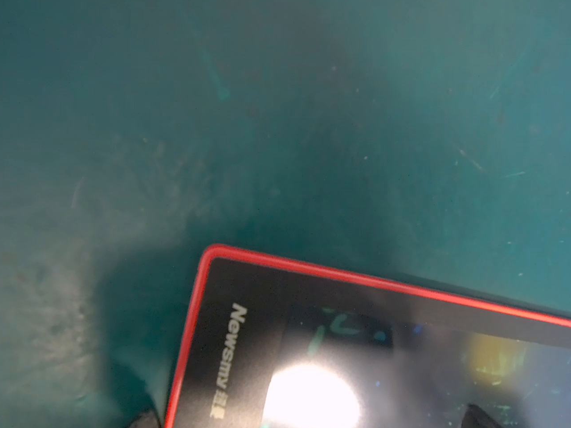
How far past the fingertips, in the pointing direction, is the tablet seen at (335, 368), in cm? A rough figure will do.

1 centimetre

